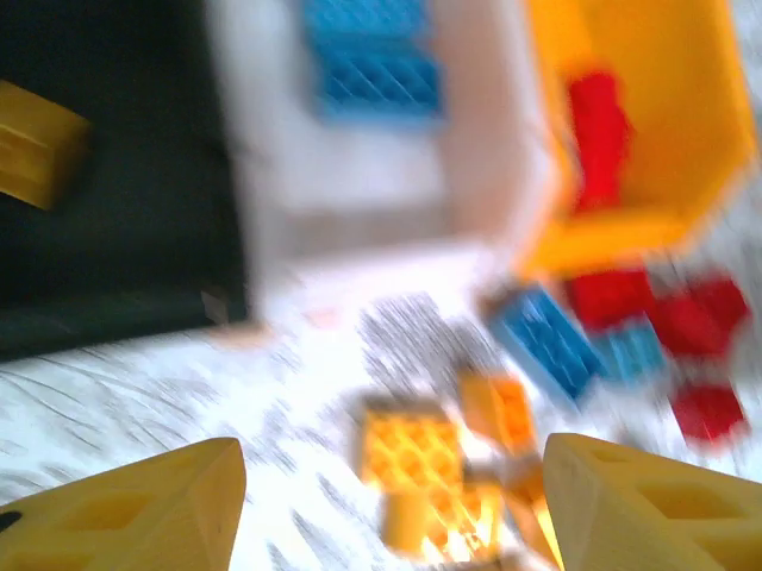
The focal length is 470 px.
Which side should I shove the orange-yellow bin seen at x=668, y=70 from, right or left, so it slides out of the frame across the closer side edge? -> Left
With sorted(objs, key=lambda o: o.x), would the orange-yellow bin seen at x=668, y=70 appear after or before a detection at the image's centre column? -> After
